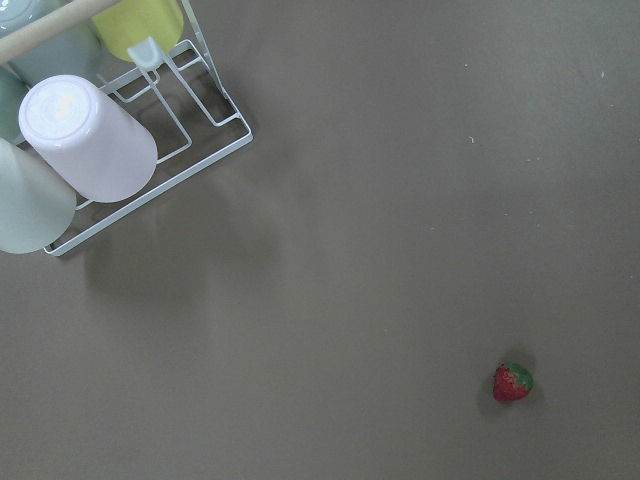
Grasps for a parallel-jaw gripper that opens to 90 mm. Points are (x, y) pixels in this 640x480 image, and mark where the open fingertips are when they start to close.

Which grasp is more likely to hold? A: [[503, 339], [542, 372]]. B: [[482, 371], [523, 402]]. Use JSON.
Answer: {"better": "B", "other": "misses"}

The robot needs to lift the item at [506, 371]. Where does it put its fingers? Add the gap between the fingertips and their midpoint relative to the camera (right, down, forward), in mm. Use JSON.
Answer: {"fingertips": [[506, 414], [510, 351]], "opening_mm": 55, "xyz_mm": [168, 125, 416]}

